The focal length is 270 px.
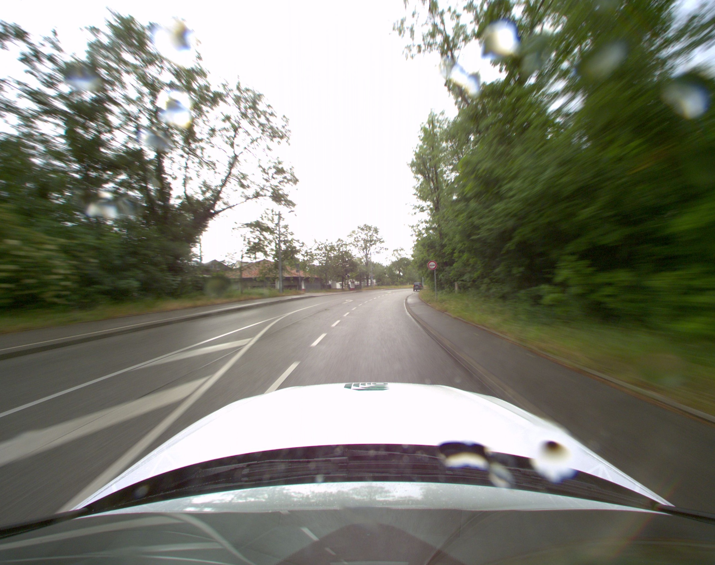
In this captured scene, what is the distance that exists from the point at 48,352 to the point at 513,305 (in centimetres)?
1257

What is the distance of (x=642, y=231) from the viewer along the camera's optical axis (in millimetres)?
4751

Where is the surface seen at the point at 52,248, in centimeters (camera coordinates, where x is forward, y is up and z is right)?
(896, 105, -1039)

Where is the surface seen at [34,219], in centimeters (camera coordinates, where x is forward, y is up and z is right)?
(1063, 241, -1303)

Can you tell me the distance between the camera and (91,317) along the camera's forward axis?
9.95 meters

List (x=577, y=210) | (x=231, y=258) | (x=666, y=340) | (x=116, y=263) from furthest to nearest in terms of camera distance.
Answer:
(x=231, y=258) > (x=116, y=263) > (x=577, y=210) > (x=666, y=340)

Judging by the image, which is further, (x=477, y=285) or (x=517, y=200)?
(x=477, y=285)

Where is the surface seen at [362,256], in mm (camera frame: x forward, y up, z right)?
(64030, 5627, 56)

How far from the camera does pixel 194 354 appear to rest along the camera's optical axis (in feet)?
18.7

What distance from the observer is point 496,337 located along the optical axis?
634 cm

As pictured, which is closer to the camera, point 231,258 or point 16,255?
point 16,255

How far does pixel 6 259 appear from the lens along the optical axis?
8238mm

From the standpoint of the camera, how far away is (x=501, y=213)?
667 cm

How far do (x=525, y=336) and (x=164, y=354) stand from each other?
7.51 meters

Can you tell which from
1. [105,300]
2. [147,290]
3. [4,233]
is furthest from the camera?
[147,290]

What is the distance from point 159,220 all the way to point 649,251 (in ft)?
72.9

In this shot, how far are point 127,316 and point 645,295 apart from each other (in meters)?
16.3

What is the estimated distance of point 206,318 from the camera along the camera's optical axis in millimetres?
11293

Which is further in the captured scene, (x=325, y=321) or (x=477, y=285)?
(x=477, y=285)

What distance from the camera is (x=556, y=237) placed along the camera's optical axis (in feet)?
23.6

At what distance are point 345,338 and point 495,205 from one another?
17.8ft

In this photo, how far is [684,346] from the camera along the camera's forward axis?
11.9 feet

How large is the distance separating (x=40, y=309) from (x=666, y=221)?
54.2 ft
